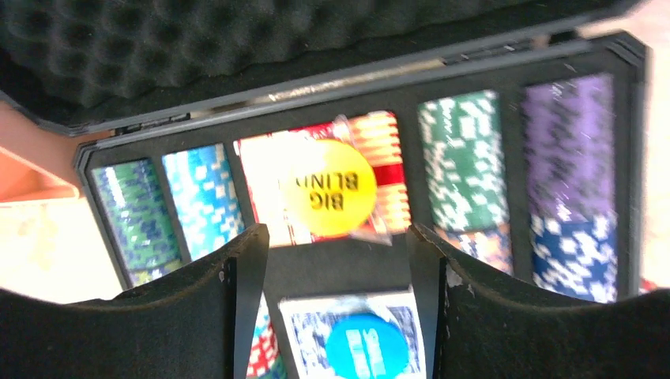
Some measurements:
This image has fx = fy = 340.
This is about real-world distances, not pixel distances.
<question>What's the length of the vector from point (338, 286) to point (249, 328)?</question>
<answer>As the crow flies, point (338, 286) to point (249, 328) is 10.7 cm.</answer>
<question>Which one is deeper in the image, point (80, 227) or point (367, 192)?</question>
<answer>Comparing point (80, 227) and point (367, 192), the more distant object is point (80, 227).</answer>
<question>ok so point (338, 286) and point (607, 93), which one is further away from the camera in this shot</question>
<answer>Of point (338, 286) and point (607, 93), the one farther from the camera is point (338, 286).</answer>
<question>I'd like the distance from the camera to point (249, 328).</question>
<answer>Point (249, 328) has a depth from the camera of 11.4 cm.</answer>
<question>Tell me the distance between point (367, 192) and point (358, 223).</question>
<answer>A string stretched from point (367, 192) to point (358, 223) would measure 1.7 cm.</answer>
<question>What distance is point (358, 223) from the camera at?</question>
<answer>Point (358, 223) sits 17.8 cm from the camera.</answer>
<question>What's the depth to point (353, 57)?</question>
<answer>The distance from the camera to point (353, 57) is 17.9 cm.</answer>
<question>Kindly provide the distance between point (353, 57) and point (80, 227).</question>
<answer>Measured in 3D, the distance from point (353, 57) to point (80, 227) is 28.5 cm.</answer>
